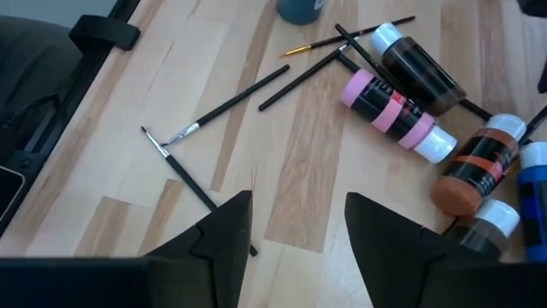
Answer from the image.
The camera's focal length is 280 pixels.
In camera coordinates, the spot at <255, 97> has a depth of 25.7 centimetres.
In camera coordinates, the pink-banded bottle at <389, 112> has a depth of 22.7 centimetres.
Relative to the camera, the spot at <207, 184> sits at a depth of 22.5 centimetres.
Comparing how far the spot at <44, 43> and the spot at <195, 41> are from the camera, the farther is the spot at <44, 43>.
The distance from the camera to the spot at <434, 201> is 22.8 centimetres.
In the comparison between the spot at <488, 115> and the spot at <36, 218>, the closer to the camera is the spot at <36, 218>.
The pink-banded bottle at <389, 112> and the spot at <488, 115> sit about 11.6 centimetres from each other.
